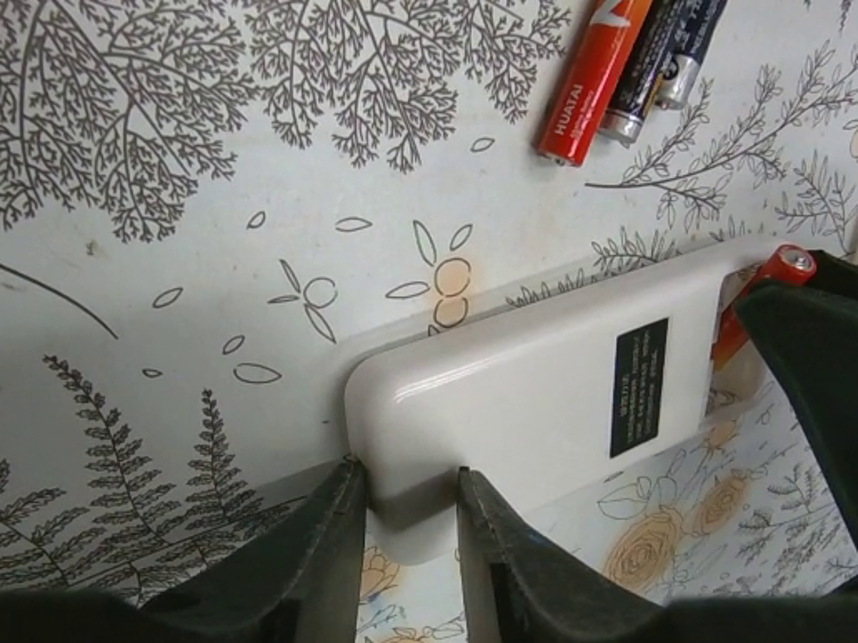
1. The gripper must shift which way to line up with the red-orange battery at (617,22), left or right?
Right
2. Robot self-check: advance 10cm in gripper direction; still short of the red-orange battery at (617,22)? Write 1 for yes and 0 for no.
0
